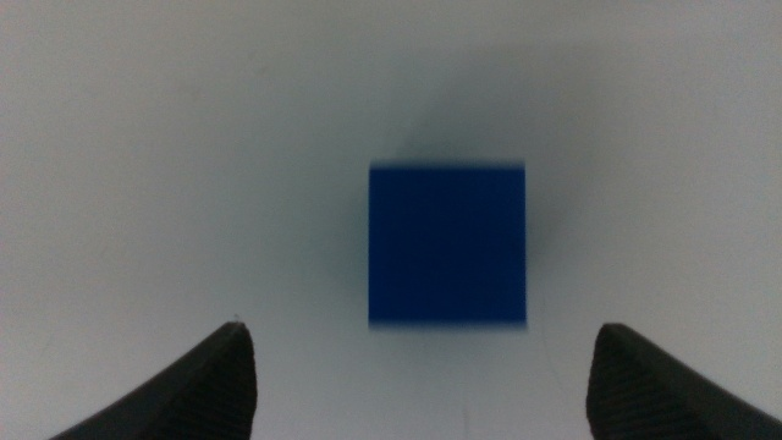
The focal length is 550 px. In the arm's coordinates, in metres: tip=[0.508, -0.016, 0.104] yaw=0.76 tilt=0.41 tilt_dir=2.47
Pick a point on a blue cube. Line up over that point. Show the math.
Blue cube: pixel (446, 246)
Spot straight below the gripper: (422, 329)
Error right in the picture ≈ 0.007 m
Error up in the picture ≈ 0.026 m
Picture right, in the arm's axes = (cos(yaw), sin(yaw)) = (cos(0.76), sin(0.76)) = (0.725, 0.689)
Picture up, in the arm's axes = (-sin(yaw), cos(yaw)) = (-0.689, 0.725)
Move = error right × picture right + error up × picture up = 0.007 × (0.725, 0.689) + 0.026 × (-0.689, 0.725) = (-0.013, 0.024) m
New position = tip + move = (0.508, -0.016) + (-0.013, 0.024) = (0.495, 0.008) m
Length of the move = √((-0.013)² + 0.024²) = 0.027 m
Lined up to begin with (within 0.02 m)? 0.027 ≥ 0.02, so no
